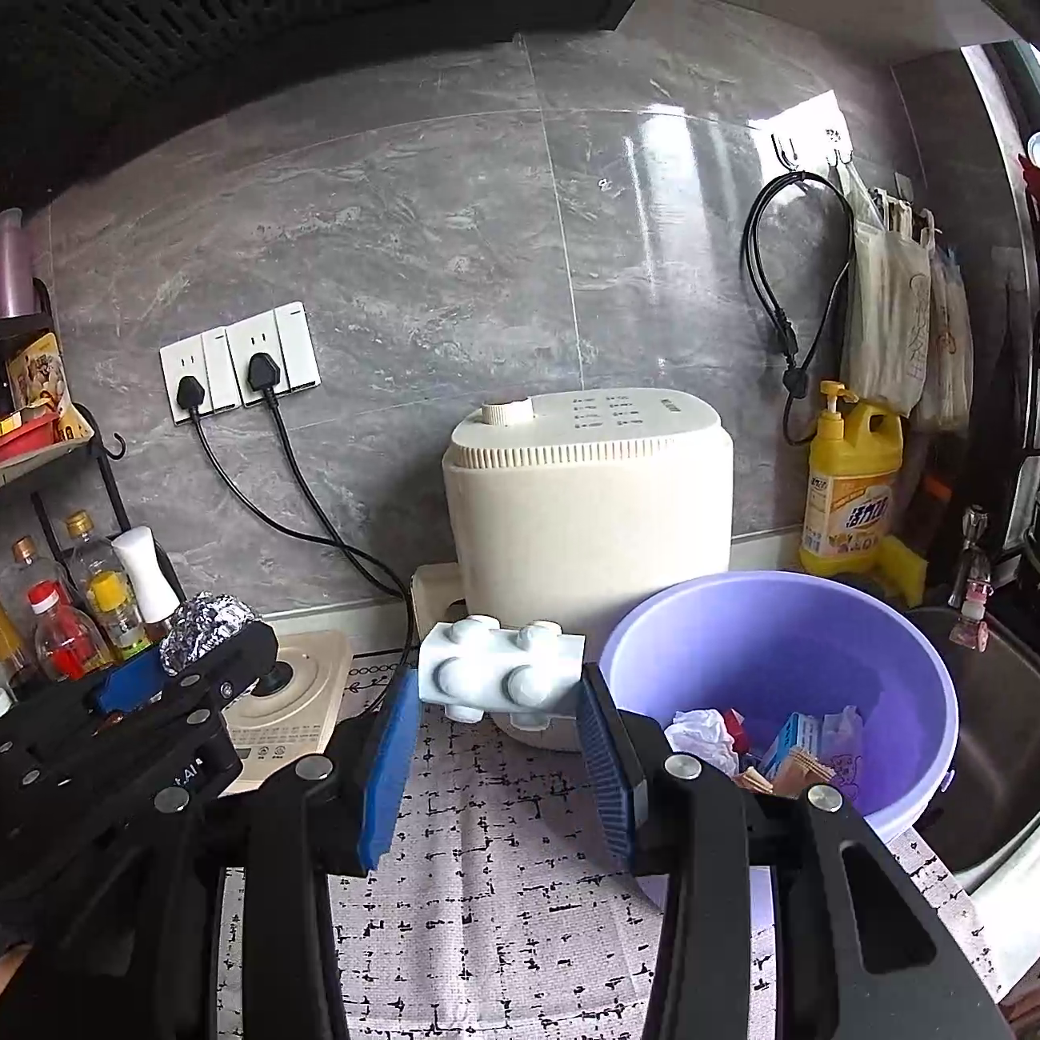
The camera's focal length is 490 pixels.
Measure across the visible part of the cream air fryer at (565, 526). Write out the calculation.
True size ≈ 18.4 cm
Edge pixels: (455, 536), (730, 513)
Size in the image = √((730 − 455)² + (536 − 513)²) = 276 px
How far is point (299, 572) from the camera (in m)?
0.54
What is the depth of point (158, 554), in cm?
48.4
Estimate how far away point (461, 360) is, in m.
0.46
